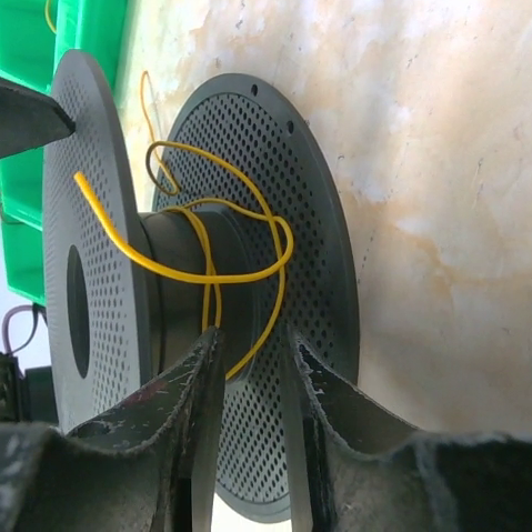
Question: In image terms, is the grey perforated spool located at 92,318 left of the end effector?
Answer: yes

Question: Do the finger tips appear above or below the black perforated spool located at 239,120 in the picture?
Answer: below

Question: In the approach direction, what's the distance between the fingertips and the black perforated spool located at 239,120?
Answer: about 8.9 centimetres

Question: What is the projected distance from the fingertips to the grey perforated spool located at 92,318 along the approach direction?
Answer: about 1.5 centimetres

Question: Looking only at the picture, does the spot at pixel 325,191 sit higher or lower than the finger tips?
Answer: higher

